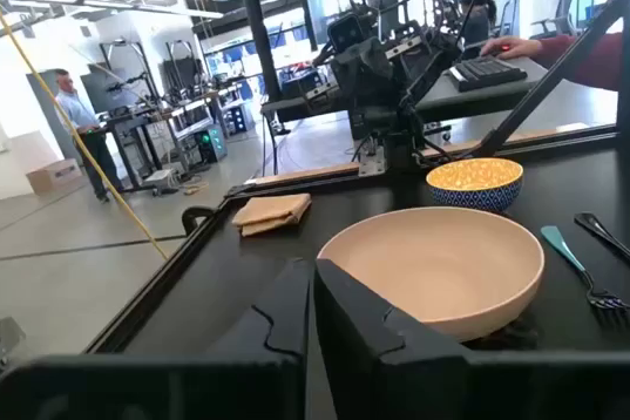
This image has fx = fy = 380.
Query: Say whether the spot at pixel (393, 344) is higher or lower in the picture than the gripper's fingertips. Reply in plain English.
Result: The spot at pixel (393, 344) is lower in the picture.
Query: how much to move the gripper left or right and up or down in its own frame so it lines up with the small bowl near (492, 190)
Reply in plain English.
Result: The sideways and vertical offset from the gripper's axis to the small bowl near (492, 190) is 25 cm right and 8 cm down.
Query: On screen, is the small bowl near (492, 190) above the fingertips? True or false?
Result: True.
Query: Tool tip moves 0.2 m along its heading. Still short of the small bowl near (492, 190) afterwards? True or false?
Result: true
